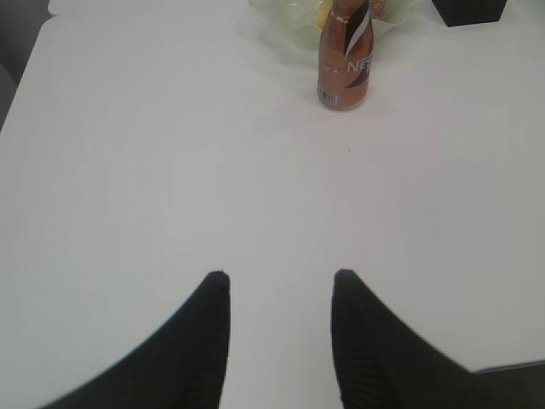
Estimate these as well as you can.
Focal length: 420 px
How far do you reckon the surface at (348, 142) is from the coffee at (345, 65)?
Somewhere around 3.2 inches.

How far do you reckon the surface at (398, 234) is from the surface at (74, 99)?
Somewhere around 16.5 inches.

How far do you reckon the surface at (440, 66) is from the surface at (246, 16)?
Somewhere around 11.1 inches.

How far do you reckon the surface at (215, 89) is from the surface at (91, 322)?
Somewhere around 11.9 inches.

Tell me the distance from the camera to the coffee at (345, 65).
It's roughly 17.1 inches from the lens.

